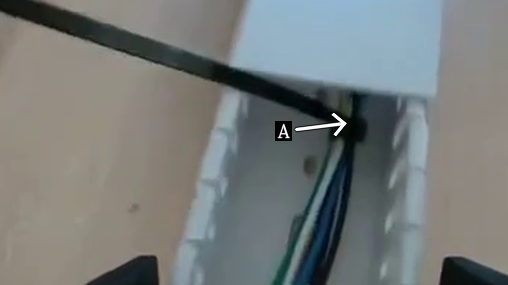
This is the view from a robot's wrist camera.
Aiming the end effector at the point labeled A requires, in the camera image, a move up.
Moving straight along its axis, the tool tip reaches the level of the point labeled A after 7.0cm.
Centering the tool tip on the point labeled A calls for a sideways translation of 2.1cm right.
